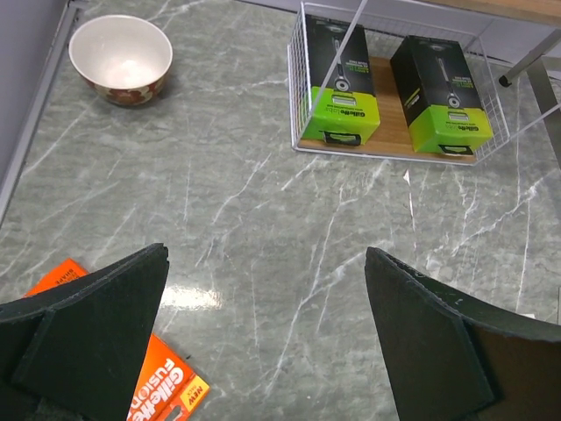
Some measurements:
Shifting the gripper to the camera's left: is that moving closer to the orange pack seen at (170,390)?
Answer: yes
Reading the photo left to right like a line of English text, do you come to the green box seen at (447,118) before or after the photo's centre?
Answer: after
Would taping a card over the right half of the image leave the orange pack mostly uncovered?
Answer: yes
